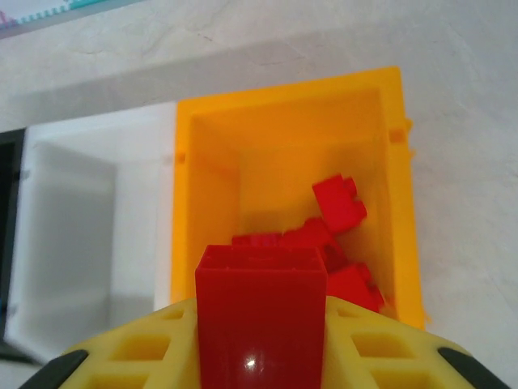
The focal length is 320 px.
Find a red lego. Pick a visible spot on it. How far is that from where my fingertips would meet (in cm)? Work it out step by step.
Where the fingertips would meet: pixel (260, 315), depth ≈ 9.3 cm
Red lego: pixel (261, 295), depth ≈ 7.0 cm
Forward = object depth − fingertip depth = 7.0 − 9.3 = -2.3 cm
Right of the fingertips ≈ 0.0 cm
Down from the fingertips ≈ -1.3 cm
Distance = √(forward² + right² + down²) = √((-2.3)² + 0.0² + (-1.3)²) = 2.6 cm
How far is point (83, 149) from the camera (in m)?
0.23
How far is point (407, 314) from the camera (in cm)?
13.4
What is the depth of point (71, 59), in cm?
33.1
